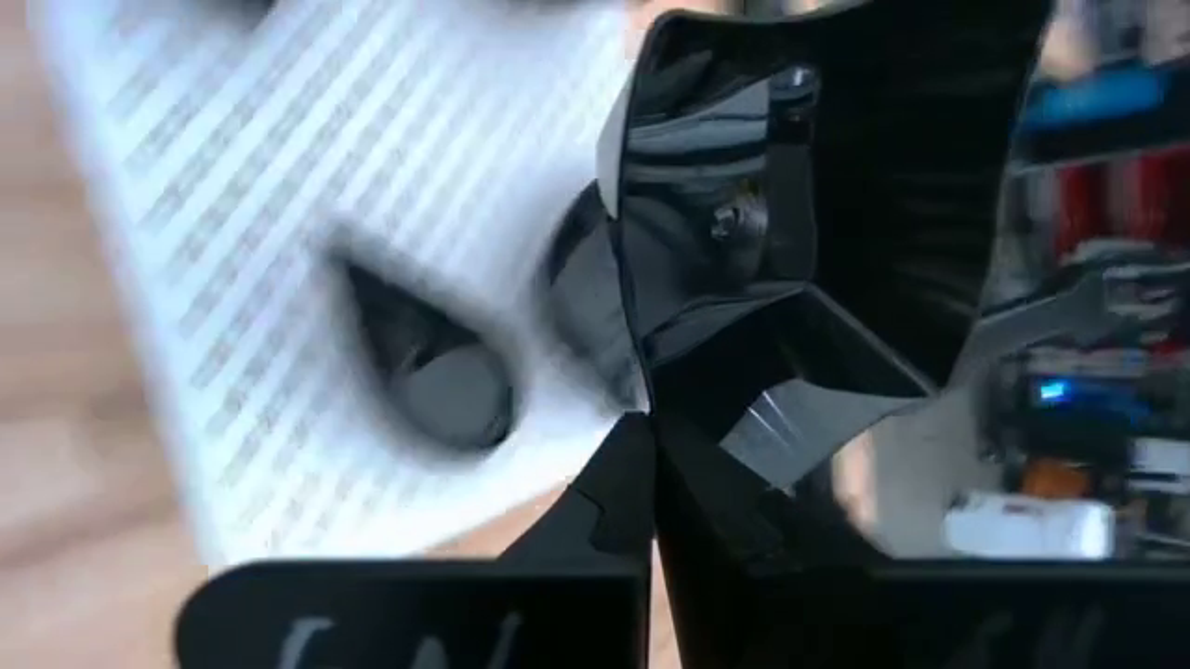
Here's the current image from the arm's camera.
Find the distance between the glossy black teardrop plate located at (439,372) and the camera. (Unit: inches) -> ~8.4 inches
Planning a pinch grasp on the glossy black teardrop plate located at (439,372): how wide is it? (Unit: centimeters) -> ~3.7 centimeters
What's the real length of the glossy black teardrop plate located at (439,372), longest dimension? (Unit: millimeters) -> ~78 millimeters
